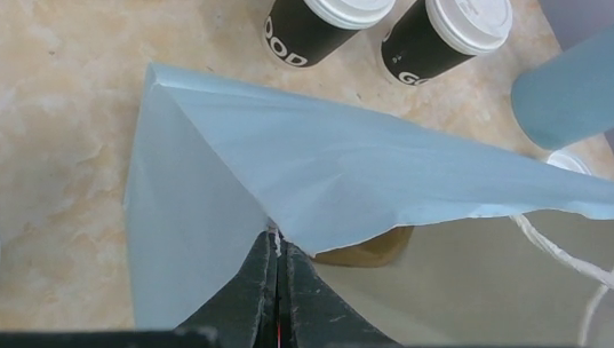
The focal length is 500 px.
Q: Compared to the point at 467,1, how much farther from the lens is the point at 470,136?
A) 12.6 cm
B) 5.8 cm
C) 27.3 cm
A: A
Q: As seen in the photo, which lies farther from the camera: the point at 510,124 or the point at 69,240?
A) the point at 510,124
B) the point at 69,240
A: A
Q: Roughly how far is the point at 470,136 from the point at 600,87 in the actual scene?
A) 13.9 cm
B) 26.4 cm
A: A
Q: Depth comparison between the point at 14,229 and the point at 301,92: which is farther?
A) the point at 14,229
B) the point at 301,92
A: B
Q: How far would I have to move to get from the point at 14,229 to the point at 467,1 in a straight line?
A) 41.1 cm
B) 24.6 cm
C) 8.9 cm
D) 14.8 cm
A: A
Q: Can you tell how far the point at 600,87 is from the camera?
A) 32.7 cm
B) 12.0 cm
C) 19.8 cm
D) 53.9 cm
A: D
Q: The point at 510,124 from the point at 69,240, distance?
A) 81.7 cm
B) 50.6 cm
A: B
